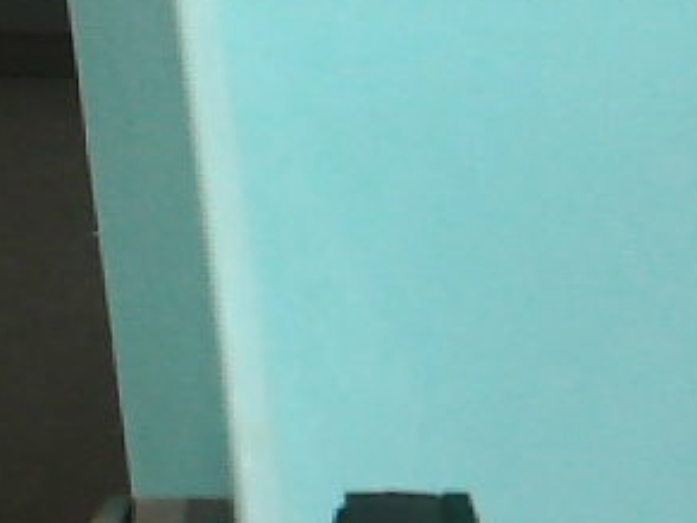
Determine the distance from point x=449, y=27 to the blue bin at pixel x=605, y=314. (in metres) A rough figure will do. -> 0.07m or so.
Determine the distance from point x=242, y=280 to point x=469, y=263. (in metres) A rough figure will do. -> 0.11m or so.
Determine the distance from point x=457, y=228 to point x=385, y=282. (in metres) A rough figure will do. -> 0.02m or so.
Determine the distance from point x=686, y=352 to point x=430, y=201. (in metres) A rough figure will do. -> 0.06m or so.
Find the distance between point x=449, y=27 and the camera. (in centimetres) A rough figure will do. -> It's about 25cm away.
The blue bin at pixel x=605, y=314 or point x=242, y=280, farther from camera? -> The blue bin at pixel x=605, y=314, by depth.
